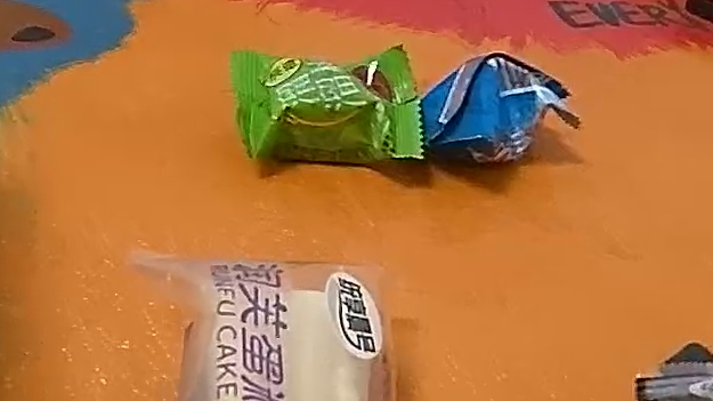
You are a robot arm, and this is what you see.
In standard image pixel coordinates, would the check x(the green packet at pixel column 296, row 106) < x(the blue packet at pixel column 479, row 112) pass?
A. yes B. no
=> A.
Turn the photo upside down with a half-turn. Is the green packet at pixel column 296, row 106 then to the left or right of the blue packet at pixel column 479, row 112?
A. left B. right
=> B.
